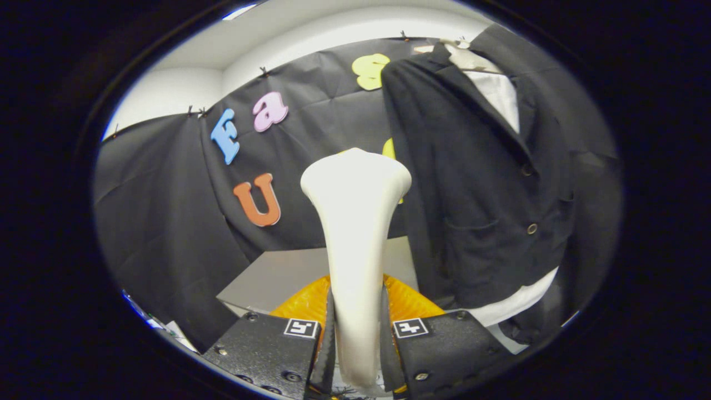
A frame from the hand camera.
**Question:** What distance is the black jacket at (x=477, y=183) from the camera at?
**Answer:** 23.7 cm

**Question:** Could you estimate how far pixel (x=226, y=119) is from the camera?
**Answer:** 66.3 cm

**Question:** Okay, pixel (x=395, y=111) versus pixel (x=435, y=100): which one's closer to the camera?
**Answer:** Pixel (x=435, y=100)

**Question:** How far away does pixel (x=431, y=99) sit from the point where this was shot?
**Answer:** 22.4 cm

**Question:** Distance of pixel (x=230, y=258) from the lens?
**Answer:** 78.8 cm

